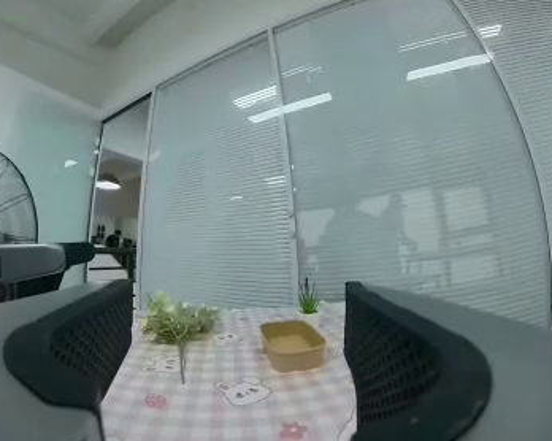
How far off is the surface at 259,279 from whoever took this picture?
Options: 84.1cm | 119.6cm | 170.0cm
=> 119.6cm
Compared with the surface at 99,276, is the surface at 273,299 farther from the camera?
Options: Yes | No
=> No
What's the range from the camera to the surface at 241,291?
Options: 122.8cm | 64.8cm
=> 122.8cm
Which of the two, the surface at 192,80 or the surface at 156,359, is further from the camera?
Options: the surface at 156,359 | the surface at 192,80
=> the surface at 192,80
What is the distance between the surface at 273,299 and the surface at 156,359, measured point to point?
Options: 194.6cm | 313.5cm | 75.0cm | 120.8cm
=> 75.0cm
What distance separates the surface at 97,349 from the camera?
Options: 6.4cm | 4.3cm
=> 6.4cm
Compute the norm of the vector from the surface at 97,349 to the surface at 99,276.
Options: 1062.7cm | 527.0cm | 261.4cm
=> 261.4cm
